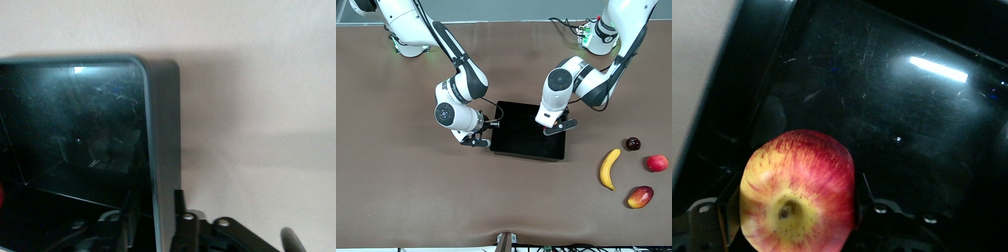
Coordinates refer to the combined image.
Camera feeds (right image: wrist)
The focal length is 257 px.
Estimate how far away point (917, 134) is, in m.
0.256
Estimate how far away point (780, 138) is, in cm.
14.9
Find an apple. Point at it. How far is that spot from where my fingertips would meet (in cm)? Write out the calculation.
Where the fingertips would meet: pixel (799, 193), depth: about 16.4 cm
Apple: pixel (797, 192), depth: about 12.8 cm
Ahead = object depth - fingertip depth = 12.8 - 16.4 = -3.6 cm
Right of the fingertips: about 0.1 cm
Down from the fingertips: about -1.4 cm
Distance = sqrt(ahead^2 + right^2 + down^2) = sqrt((-3.6)^2 + 0.1^2 + (-1.4)^2) = 3.9 cm
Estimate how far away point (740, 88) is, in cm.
22.1
